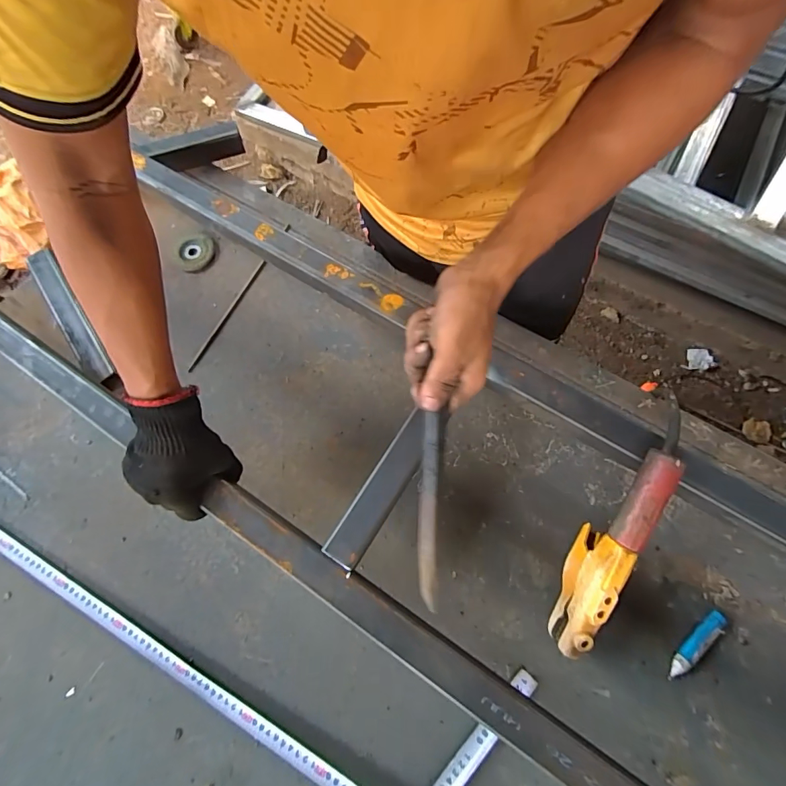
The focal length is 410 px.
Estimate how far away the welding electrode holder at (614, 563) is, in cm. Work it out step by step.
Edge pixels: (662, 450), (560, 652)
Physical span ≈ 25.5 cm
Apparent span = √((662 - 560)² + (652 - 450)²) = 226 px
Depth = focal length · physical span / apparent span = 410 · 25.5 / 226 = 46.3 cm
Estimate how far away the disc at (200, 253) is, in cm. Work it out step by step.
Edge pixels: (177, 252), (218, 252)
Physical span ≈ 6.7 cm
Apparent span = 218 - 177 = 41 px
Depth = focal length · physical span / apparent span = 410 · 6.7 / 41 = 67.0 cm
